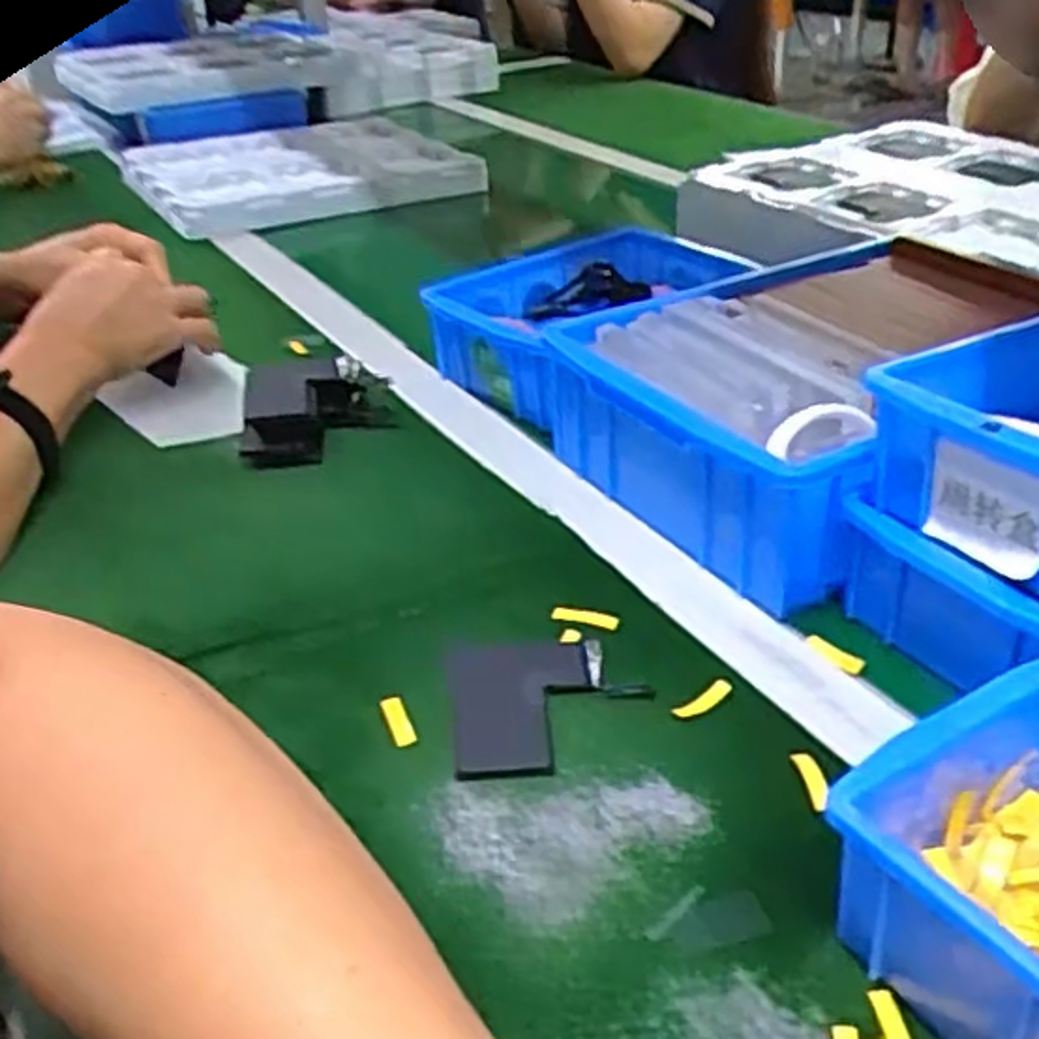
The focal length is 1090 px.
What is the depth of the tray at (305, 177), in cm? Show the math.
Edges: (145, 202), (482, 158)
Real size ≈ 37.8 cm
Apparent size = sqrt((482 - 145)^2 + (202 - 158)^2) = 340 px
Distance = focal length * real size / apparent size = 1090 * 37.8 / 340 = 121.2 cm
